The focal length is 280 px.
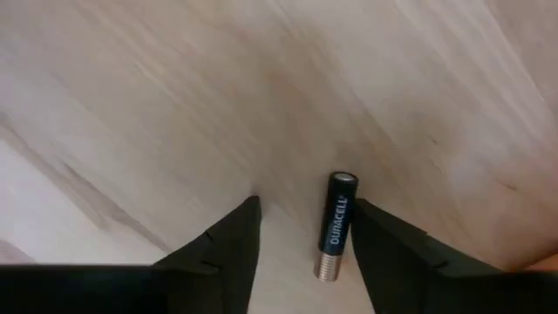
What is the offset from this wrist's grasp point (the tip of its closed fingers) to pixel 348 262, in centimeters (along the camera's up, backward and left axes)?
(-1.7, 1.3, -1.3)

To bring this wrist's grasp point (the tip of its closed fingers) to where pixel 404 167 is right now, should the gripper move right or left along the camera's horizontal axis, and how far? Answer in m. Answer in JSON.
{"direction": "right", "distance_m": 0.027}

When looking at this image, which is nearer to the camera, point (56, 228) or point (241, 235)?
point (241, 235)

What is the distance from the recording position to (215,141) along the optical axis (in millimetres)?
83

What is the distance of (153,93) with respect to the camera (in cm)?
7.8

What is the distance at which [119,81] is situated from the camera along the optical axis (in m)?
0.077

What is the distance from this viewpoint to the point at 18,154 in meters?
0.084

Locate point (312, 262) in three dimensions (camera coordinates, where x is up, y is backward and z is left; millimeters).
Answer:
(-35, -96, -11)

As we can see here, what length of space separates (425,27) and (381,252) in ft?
0.200

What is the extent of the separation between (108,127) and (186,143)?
0.023m

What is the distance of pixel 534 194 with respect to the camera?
8.9cm

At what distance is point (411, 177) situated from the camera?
8.7 cm

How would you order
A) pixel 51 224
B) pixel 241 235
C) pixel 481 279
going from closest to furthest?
pixel 481 279 < pixel 241 235 < pixel 51 224

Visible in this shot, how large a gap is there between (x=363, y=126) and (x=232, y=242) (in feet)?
0.158

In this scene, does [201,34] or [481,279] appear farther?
[201,34]

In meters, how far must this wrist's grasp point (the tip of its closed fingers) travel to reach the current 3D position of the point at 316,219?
0.019

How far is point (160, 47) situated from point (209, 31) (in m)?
0.014

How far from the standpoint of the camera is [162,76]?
0.076 meters

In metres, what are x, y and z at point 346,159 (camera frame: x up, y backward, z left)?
(0.000, -0.085, -0.020)

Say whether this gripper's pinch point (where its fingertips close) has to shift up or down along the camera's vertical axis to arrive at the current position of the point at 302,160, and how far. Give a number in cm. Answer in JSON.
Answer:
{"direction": "up", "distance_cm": 1.8}

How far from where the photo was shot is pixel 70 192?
0.290ft

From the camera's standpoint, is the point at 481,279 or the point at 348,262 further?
the point at 348,262

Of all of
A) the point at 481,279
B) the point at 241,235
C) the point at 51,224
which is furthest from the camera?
the point at 51,224

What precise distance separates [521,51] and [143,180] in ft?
0.372

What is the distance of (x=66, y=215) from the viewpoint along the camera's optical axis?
3.60 inches

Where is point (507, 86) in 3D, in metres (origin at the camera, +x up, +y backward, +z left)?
(0.020, -0.077, -0.063)
